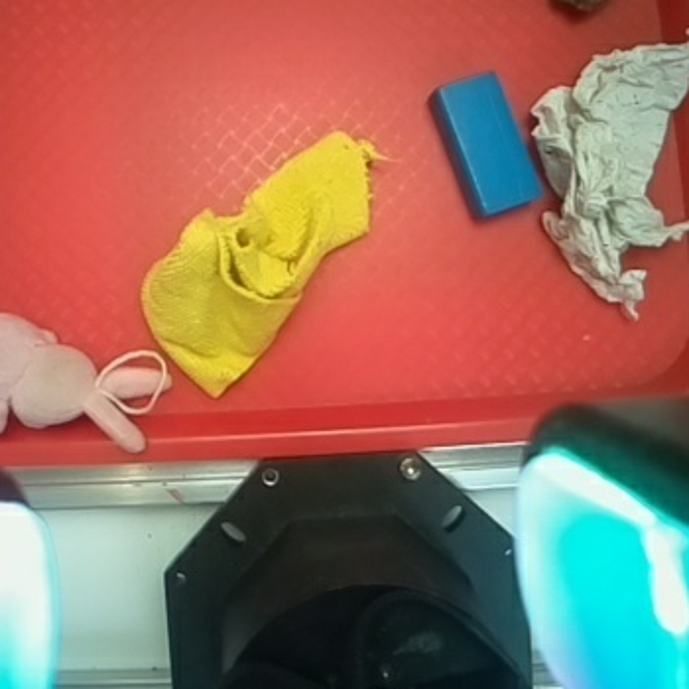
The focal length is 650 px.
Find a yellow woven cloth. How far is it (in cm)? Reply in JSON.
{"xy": [254, 266], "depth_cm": 28.5}
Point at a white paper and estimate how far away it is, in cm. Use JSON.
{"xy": [613, 164], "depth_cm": 29.8}
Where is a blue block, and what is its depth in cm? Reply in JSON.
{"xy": [485, 144], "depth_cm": 29.9}
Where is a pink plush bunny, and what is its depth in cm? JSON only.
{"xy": [18, 371], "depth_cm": 27.5}
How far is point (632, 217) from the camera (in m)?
0.297
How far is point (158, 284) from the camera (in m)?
0.287
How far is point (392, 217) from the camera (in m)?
0.306
